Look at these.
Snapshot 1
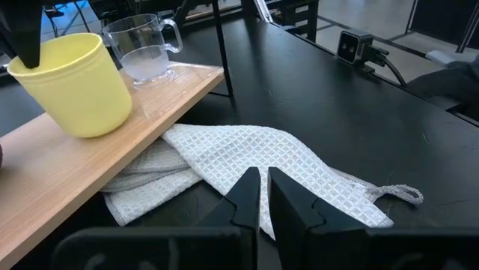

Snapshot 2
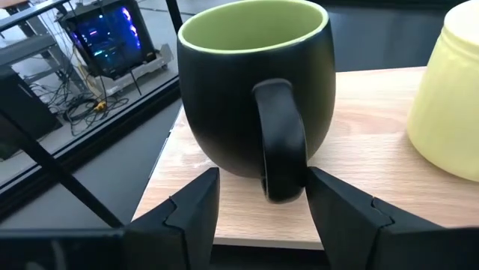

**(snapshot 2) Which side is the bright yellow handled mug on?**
right

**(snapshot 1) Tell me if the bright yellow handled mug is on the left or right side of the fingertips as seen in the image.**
left

